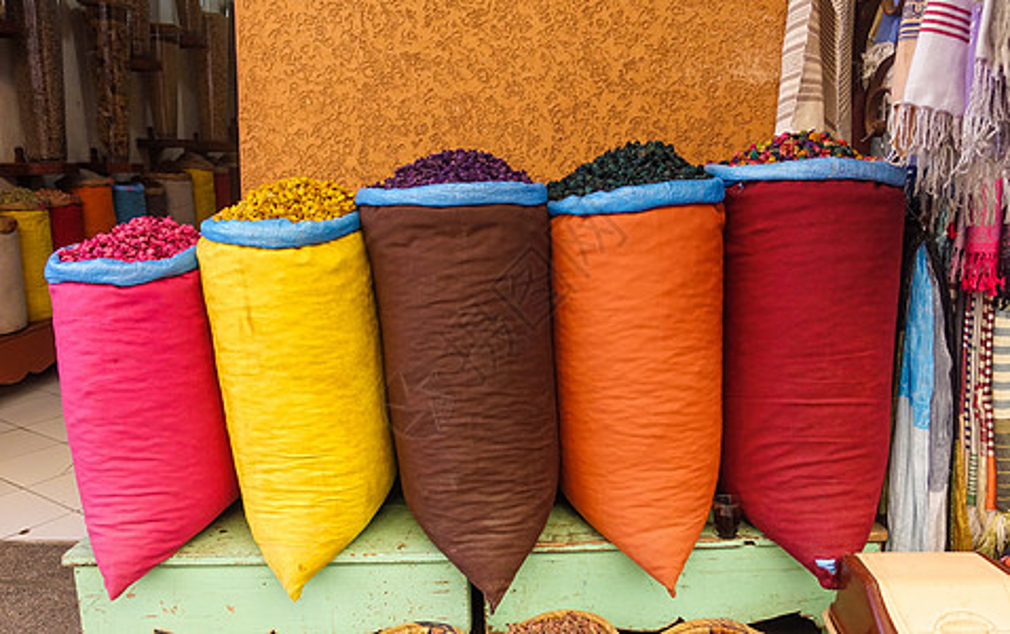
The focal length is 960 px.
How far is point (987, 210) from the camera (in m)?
2.246
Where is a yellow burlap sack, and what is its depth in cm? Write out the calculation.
Position in the image: (298, 396)
Edge pixels: (252, 222), (320, 569)
Size in pixels = √((320 − 252)² + (569 − 222)²) = 354 px
True size ≈ 80.9 cm
Depth = focal length × true size / size in pixels = 960 × 80.9 / 354 = 219.4 cm
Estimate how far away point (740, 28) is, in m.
2.878
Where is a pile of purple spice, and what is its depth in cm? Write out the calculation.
Position in the image: (453, 170)
Edge pixels: (375, 184), (525, 172)
Size in pixels = √((525 − 375)² + (184 − 172)²) = 150 px
True size ≈ 35.3 cm
Depth = focal length × true size / size in pixels = 960 × 35.3 / 150 = 225.9 cm
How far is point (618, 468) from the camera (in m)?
2.287
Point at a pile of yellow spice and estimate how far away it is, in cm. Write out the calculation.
Position in the image: (292, 201)
Edge pixels: (214, 216), (353, 195)
Size in pixels = √((353 − 214)² + (216 − 195)²) = 141 px
True size ≈ 32.6 cm
Depth = focal length × true size / size in pixels = 960 × 32.6 / 141 = 222.0 cm
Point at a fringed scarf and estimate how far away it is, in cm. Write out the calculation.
Position in the image: (983, 244)
Edge pixels: (981, 290), (996, 182)
Size in pixels = √((996 − 981)² + (290 − 182)²) = 109 px
True size ≈ 25.8 cm
Depth = focal length × true size / size in pixels = 960 × 25.8 / 109 = 227.2 cm
